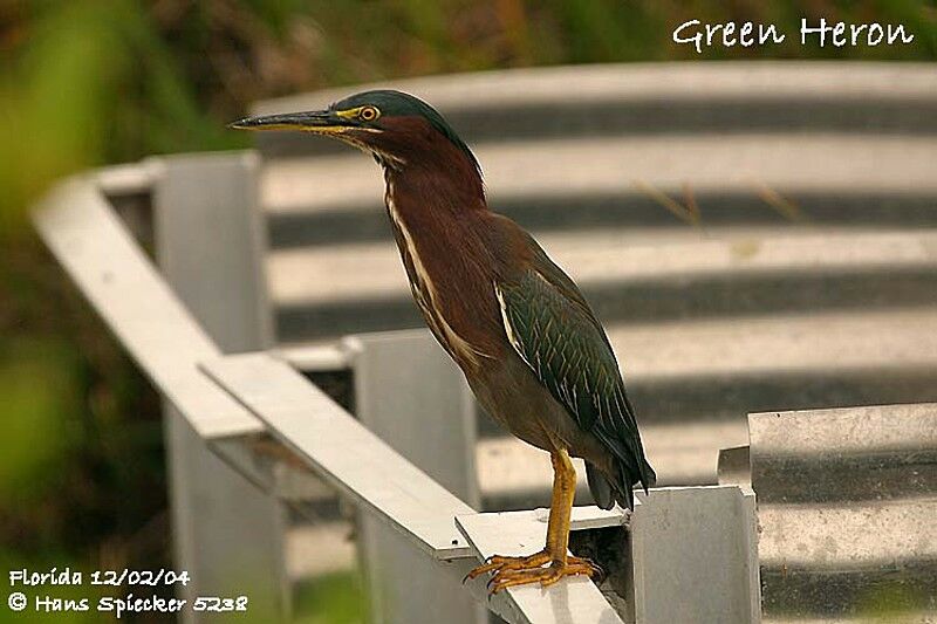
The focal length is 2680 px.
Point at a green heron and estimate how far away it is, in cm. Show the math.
Position in the image: (494, 315)
Edge pixels: (371, 94), (596, 571)
Apparent size = √((596 - 371)² + (571 - 94)²) = 527 px
Real size ≈ 25.0 cm
Depth = focal length · real size / apparent size = 2680 · 25.0 / 527 = 127.1 cm
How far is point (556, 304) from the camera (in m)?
1.283
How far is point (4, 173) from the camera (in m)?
0.725
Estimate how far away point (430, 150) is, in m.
1.249
